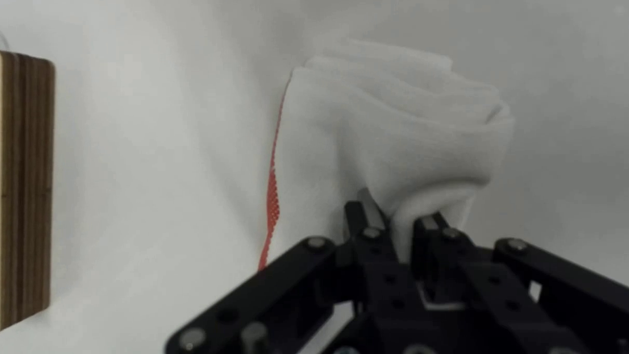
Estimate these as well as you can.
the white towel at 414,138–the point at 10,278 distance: 9.1 inches
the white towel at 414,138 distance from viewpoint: 5.6 inches
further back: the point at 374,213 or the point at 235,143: The point at 235,143
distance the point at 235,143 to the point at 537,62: 5.8 inches
